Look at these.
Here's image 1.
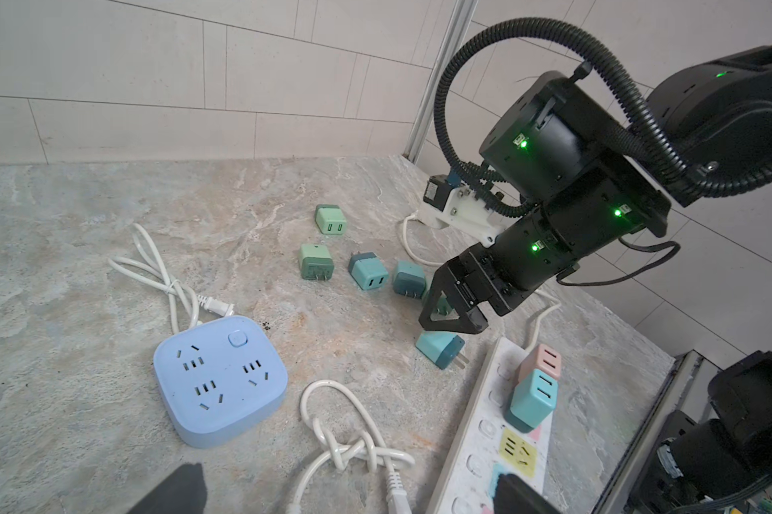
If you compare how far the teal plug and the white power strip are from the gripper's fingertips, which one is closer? white power strip
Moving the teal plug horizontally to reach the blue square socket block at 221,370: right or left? left
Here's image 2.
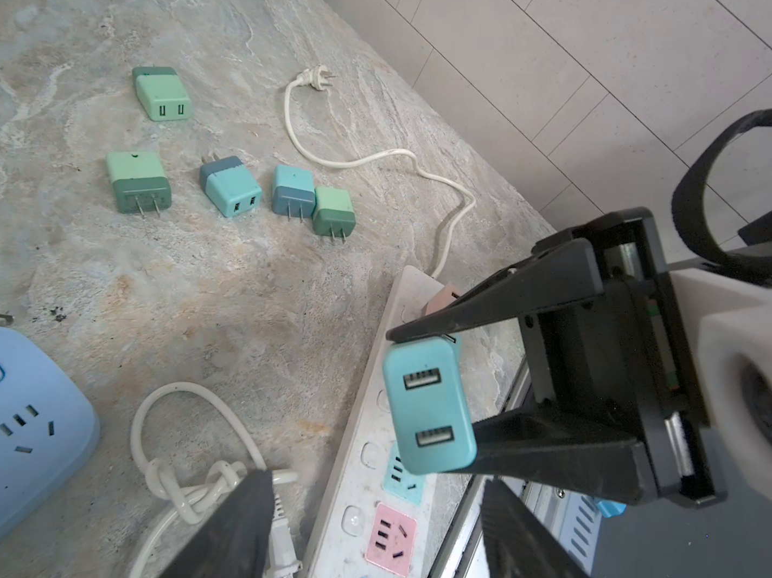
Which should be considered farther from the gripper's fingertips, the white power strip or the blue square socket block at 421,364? white power strip
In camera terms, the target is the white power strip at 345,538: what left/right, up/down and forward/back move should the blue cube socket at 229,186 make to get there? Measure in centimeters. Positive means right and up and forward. (11.9, -24.5, -10.2)
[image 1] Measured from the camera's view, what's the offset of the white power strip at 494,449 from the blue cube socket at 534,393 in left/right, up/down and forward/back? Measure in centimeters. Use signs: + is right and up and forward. (-3.7, -4.9, 0.0)
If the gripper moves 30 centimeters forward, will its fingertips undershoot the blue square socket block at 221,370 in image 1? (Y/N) N
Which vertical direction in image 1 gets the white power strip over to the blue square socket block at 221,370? up
